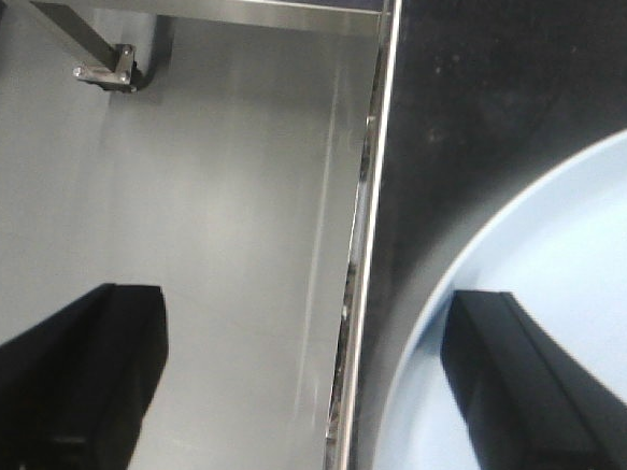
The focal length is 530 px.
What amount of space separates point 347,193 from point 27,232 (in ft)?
2.01

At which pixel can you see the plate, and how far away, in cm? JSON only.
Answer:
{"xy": [580, 286], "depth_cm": 14.8}

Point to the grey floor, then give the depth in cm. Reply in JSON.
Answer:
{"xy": [214, 189], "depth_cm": 99.7}

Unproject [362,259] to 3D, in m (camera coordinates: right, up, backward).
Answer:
(0.013, -0.006, -0.137)

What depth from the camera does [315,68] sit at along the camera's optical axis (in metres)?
1.01

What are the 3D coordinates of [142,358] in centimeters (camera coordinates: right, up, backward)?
(-3.3, -2.4, -10.5)

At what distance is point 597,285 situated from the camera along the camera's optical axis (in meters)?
0.15

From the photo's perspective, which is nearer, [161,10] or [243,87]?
[161,10]

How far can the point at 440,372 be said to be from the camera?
0.473ft

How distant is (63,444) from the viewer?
0.08m

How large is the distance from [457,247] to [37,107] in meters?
1.10

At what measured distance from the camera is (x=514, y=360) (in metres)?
0.10

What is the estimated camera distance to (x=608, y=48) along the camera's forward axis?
13.5 centimetres

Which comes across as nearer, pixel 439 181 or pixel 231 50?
pixel 439 181

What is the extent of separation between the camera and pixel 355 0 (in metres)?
0.56

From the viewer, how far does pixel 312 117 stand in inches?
39.36

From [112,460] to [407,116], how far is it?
0.10 m

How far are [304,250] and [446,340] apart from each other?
85.0 cm

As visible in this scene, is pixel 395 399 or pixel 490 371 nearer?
pixel 490 371
